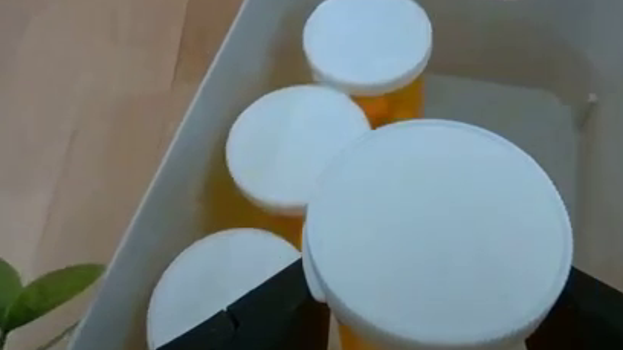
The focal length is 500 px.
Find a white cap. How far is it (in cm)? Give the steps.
Pixel: (439, 245)
Edge pixels: (320, 185), (556, 297)
Span in pixels = √((556 − 320)² + (297 − 185)²) = 261 px
Physical span ≈ 4.1 cm
Distance = focal length × physical span ÷ span in pixels = 500 × 4.1 ÷ 261 = 7.9 cm
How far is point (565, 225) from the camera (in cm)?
7.9
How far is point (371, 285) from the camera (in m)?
0.073
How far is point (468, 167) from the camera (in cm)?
8.5
